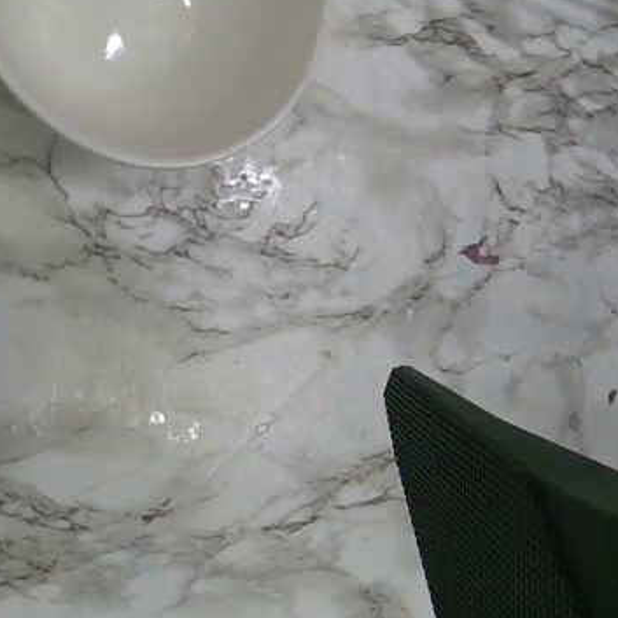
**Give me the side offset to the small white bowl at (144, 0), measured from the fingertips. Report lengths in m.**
Roughly 0.018 m to the left for the small white bowl at (144, 0).

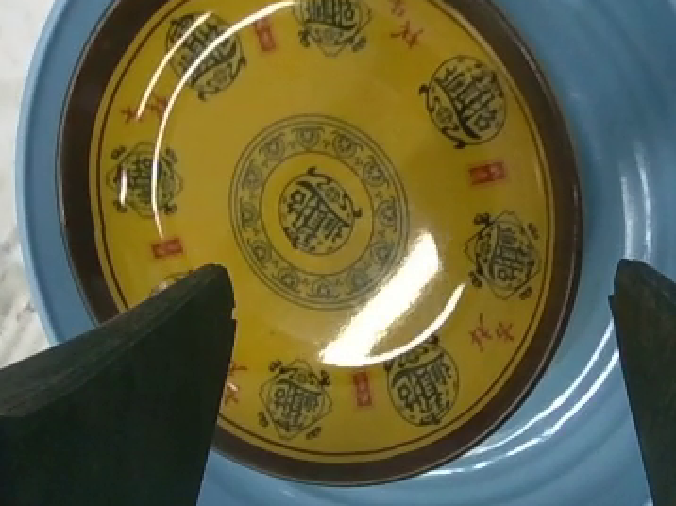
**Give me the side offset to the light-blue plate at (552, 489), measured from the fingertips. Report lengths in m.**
Roughly 0.032 m to the right for the light-blue plate at (552, 489).

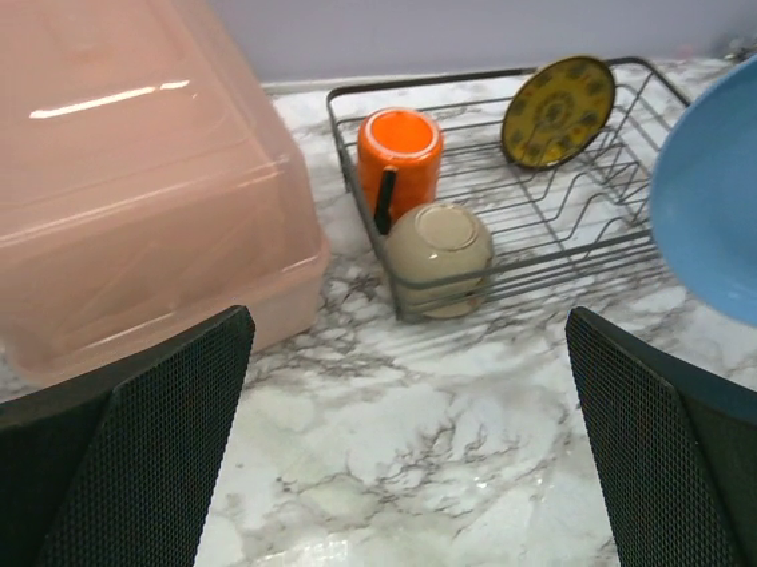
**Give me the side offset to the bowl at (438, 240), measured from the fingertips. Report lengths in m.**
Roughly 0.012 m to the right for the bowl at (438, 240).

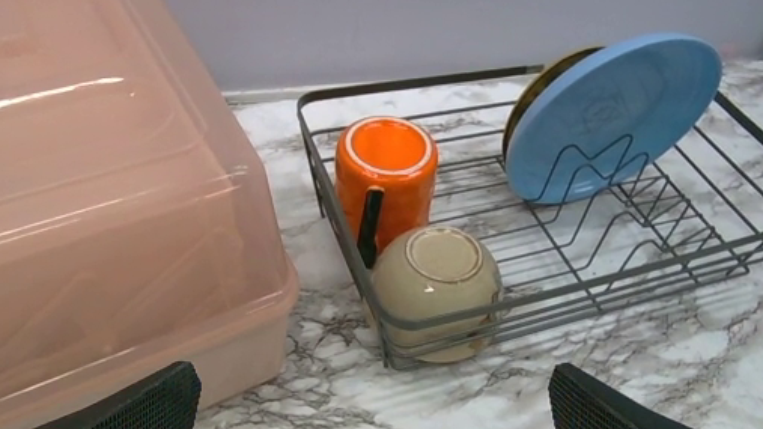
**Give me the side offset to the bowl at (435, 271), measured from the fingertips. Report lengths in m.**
Roughly 0.034 m to the right for the bowl at (435, 271).

